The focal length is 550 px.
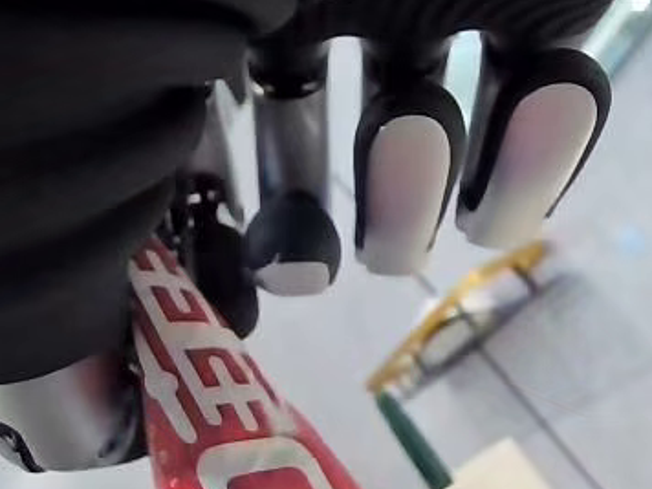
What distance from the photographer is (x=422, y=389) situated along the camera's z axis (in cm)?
90.7

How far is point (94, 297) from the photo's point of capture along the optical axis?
74mm

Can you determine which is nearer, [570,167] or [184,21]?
[184,21]

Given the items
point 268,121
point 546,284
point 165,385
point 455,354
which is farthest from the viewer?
point 455,354

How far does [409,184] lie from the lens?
10.4 cm

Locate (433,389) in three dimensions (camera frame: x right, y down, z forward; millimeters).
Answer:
(174, 234, 882)

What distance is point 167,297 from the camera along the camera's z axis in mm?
94

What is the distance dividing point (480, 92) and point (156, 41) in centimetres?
6.5

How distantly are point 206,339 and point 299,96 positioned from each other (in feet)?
0.166

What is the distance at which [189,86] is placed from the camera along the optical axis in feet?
0.208

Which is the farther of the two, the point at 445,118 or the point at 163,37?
the point at 445,118

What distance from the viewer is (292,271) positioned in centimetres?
12.1

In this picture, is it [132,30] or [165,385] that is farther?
[165,385]

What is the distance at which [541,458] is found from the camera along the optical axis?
72.7 centimetres

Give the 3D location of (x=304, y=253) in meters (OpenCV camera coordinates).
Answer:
(-0.004, 0.002, 0.120)

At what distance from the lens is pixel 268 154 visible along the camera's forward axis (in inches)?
4.88

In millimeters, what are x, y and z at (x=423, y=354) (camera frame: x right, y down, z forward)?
(135, 150, 749)

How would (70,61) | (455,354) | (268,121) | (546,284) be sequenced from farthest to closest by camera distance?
1. (455,354)
2. (546,284)
3. (268,121)
4. (70,61)

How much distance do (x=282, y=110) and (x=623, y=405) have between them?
620 millimetres

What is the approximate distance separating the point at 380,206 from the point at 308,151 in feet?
0.075

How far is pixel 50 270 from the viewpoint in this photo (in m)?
0.065

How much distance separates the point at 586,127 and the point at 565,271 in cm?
55.6

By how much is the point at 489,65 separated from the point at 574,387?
0.642 metres
